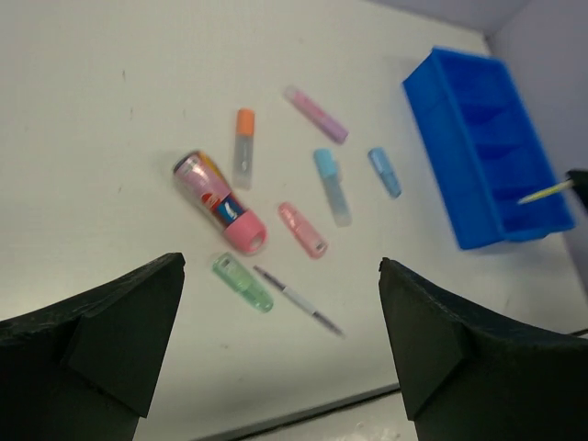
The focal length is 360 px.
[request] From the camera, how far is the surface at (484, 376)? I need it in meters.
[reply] About 0.066 meters from the camera.
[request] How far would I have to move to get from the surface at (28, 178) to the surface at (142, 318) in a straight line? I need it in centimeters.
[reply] About 35.3 centimeters apart.
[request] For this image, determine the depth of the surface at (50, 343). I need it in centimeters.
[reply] About 7.0 centimeters from the camera.
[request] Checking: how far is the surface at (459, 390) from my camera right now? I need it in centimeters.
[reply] Approximately 7.6 centimeters.
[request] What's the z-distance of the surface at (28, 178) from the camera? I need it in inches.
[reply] The surface at (28, 178) sits about 14.6 inches away.
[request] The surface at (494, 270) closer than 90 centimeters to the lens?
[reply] yes
